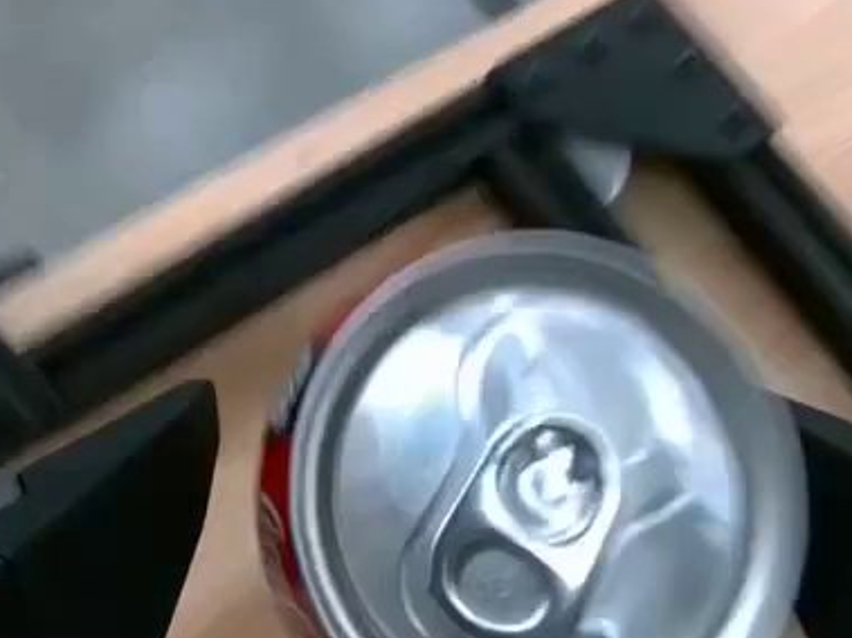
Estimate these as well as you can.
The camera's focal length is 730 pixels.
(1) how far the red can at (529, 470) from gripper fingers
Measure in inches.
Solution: 1.3in
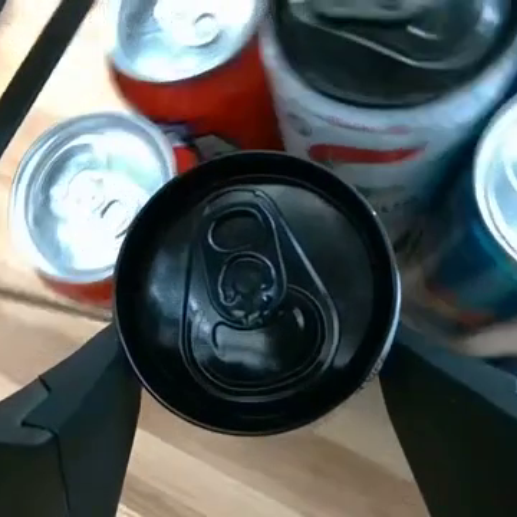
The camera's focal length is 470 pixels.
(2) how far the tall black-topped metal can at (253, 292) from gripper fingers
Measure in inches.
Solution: 0.9in
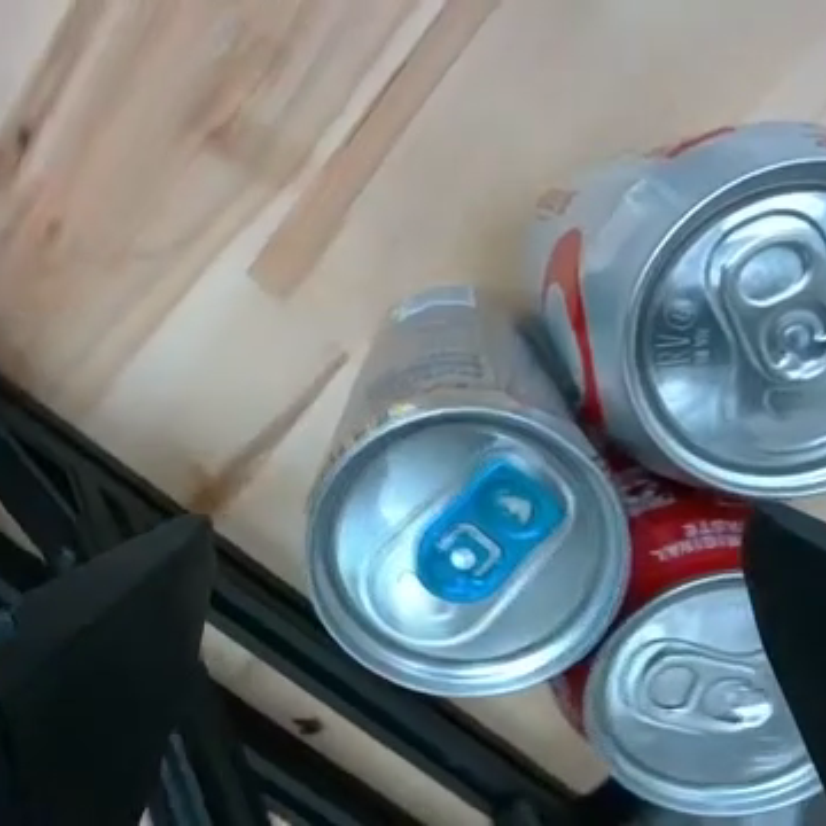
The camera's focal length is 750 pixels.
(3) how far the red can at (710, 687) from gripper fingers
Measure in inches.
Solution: 2.5in
